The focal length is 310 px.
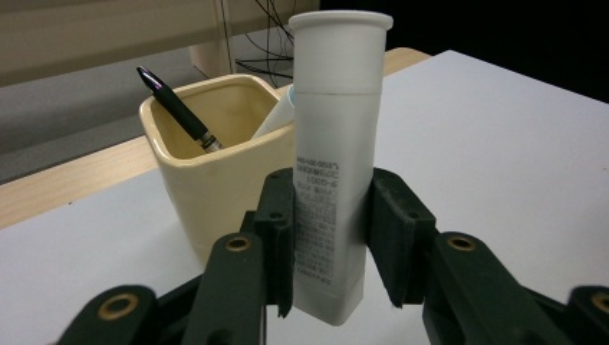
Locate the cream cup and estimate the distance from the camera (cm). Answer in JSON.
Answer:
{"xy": [216, 154], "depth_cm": 15.6}

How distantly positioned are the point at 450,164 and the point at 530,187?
0.077 metres

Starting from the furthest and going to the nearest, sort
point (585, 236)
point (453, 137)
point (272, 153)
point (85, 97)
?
point (85, 97), point (453, 137), point (585, 236), point (272, 153)

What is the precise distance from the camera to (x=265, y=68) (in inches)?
77.14

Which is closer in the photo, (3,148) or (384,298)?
(384,298)

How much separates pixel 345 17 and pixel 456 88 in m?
0.435

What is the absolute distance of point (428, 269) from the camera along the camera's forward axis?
0.247 ft

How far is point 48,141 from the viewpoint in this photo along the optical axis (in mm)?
1468

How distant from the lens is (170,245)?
0.250m

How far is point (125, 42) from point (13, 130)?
798 mm

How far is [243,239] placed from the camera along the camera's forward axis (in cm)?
7.2

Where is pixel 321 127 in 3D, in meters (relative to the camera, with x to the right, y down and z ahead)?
(0.004, -0.012, 0.084)

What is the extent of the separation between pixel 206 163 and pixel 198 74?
200.6 centimetres

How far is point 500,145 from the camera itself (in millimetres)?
354

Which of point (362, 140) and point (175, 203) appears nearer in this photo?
point (362, 140)

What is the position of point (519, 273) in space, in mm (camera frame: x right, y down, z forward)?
(164, 77, 236)

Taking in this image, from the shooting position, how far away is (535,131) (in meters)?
0.374

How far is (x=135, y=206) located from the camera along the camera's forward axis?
0.281m
